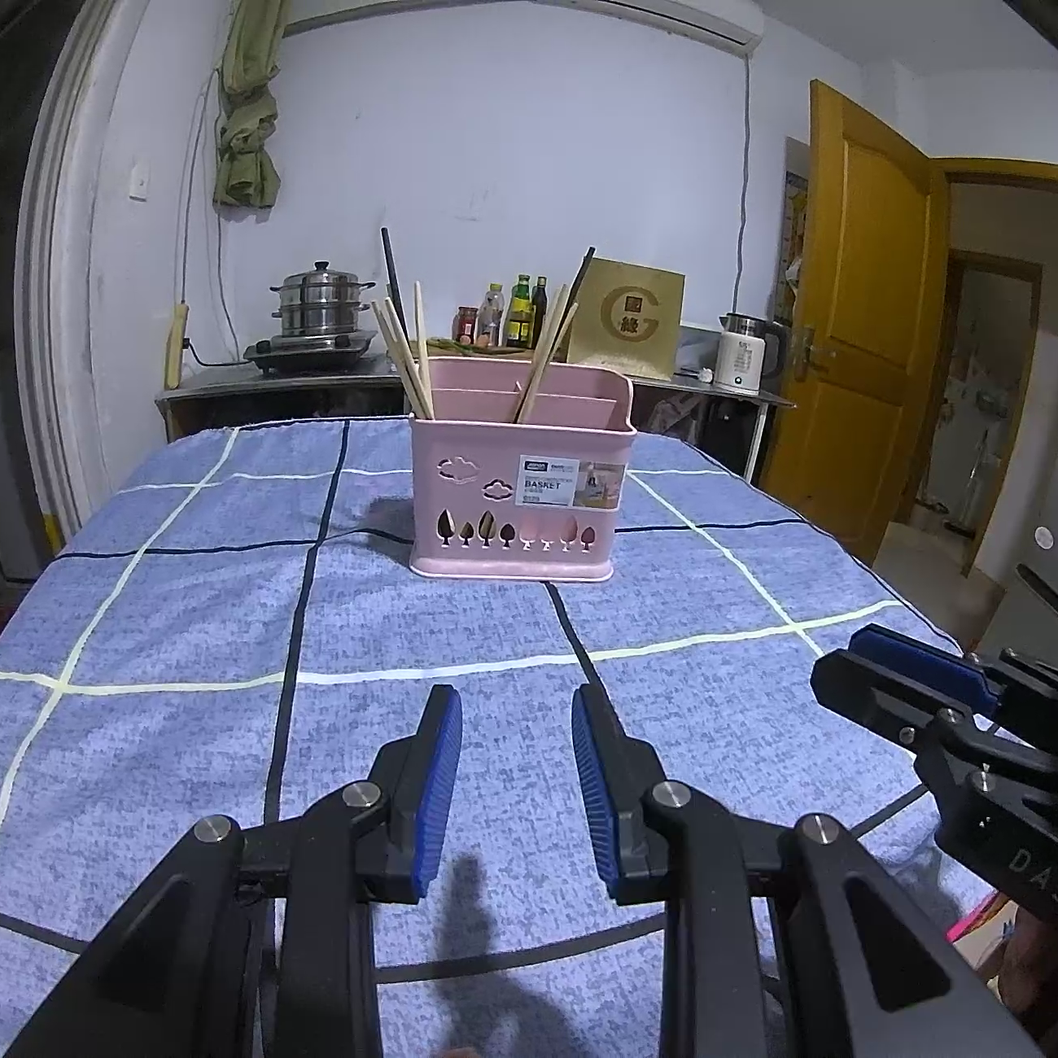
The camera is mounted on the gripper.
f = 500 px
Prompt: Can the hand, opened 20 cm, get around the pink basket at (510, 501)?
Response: yes

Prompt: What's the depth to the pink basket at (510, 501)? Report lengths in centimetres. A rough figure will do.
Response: about 32 cm

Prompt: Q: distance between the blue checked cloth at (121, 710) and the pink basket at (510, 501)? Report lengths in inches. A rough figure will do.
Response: about 11 in

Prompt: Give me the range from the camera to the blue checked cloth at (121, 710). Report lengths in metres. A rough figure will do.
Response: about 0.20 m

